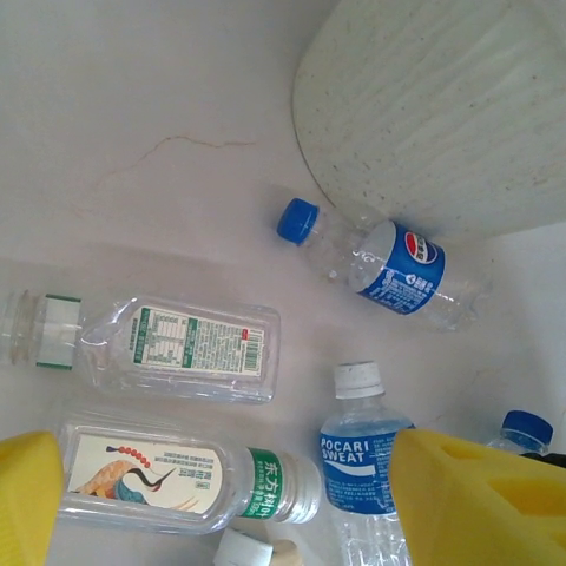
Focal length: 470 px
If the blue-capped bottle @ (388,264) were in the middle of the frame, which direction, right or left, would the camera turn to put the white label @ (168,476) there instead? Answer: left
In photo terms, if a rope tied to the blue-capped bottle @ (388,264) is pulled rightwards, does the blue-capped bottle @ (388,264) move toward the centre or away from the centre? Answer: away from the centre
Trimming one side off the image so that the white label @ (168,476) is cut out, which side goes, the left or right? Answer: left
